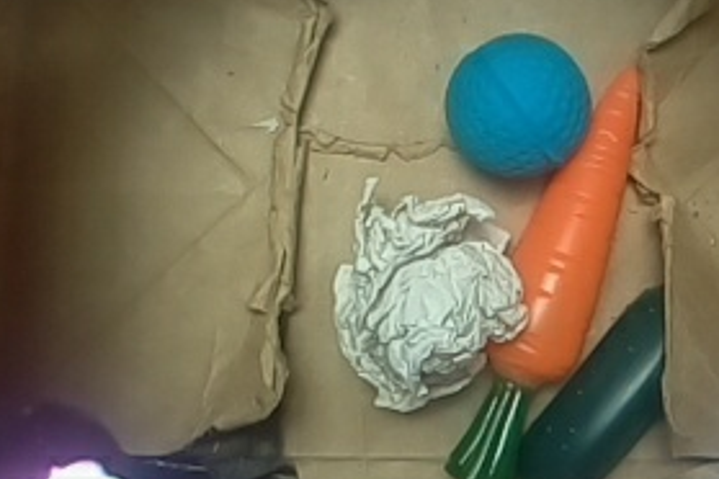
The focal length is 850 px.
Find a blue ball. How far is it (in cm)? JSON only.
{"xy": [521, 101], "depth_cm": 22.0}
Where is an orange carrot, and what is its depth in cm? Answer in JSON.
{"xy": [570, 230], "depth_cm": 23.2}
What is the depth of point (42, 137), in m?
0.25
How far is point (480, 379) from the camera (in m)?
0.24
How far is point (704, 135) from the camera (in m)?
0.25
